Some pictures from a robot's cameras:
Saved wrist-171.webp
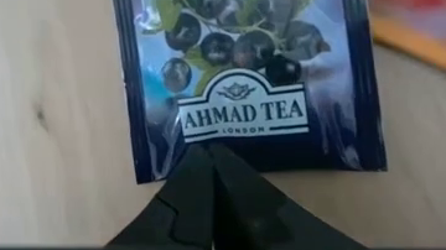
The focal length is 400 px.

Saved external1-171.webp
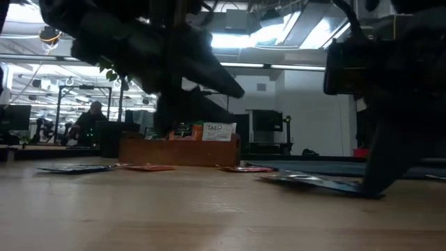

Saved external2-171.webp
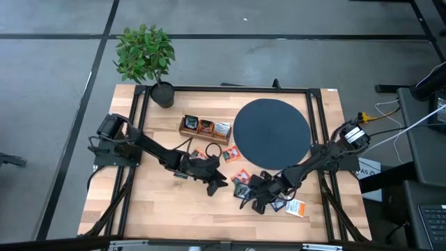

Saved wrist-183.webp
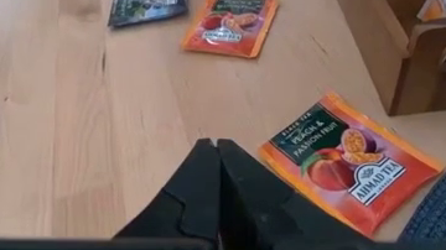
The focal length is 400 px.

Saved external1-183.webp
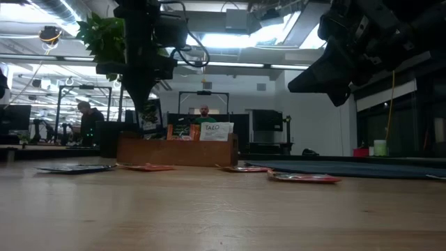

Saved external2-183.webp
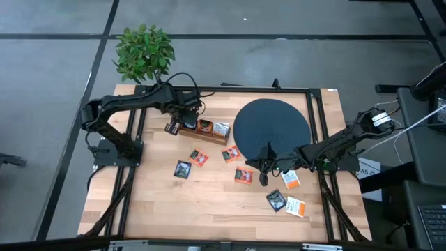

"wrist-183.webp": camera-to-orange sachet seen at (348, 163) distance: 9.2 in.
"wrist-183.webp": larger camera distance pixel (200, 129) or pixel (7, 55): Pixel (7, 55).
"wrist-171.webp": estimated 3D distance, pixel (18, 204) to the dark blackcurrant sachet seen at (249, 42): 3.0 in.
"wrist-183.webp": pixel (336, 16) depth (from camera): 12.7 in.
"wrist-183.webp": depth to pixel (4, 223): 9.4 in.
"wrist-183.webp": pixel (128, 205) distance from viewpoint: 9.4 in.
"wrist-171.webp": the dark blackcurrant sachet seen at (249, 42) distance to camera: 3.7 in.
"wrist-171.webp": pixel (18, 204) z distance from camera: 4.3 in.
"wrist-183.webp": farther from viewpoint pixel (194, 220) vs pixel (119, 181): Pixel (119, 181).
